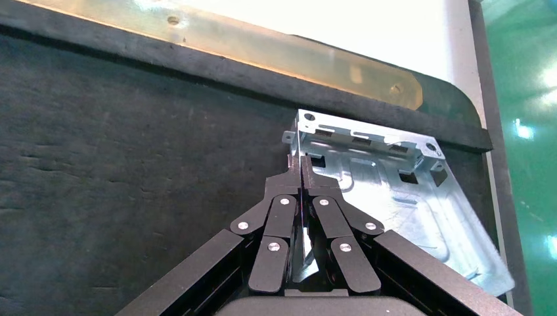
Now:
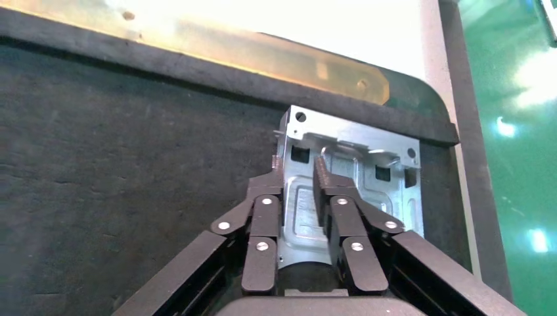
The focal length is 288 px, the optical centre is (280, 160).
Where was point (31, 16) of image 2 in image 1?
[85, 22]
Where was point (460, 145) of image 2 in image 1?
[490, 151]
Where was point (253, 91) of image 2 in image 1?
[291, 95]
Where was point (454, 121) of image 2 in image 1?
[485, 126]
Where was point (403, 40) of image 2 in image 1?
[434, 44]
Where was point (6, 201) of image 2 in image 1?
[66, 198]
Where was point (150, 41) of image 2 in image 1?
[193, 45]
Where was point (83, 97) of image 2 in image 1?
[132, 99]
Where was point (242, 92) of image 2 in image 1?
[281, 96]
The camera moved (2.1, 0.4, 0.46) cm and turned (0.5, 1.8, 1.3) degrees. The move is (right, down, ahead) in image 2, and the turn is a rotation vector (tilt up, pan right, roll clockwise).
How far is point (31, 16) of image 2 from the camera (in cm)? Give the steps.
In image 1: (85, 22)
Lens distortion: small
Corrected for the turn = (85, 22) rotated by (-0.5, -1.8, -1.3) degrees = (69, 27)
Disparity in x = 69 - 31 = 38 px
Pixels from centre = 69 - 280 = -211 px
Depth = (focal length × move right - pixels from centre × move ahead) / disparity = (288 × 2.1 - (-211) × 0.46) / 38 = (604.8 - (-97.06)) / 38 = 701.86 / 38 = 18.5 cm
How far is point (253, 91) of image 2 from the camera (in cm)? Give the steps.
In image 1: (291, 95)
Lens distortion: small
Corrected for the turn = (291, 95) rotated by (-0.5, -1.8, -1.3) degrees = (280, 98)
Disparity in x = 280 - 253 = 27 px
Pixels from centre = 280 - 280 = 0 px
Depth = (focal length × move right - pixels from centre × move ahead) / disparity = (288 × 2.1 - 0 × 0.46) / 27 = (604.8 - 0) / 27 = 604.8 / 27 = 22.4 cm
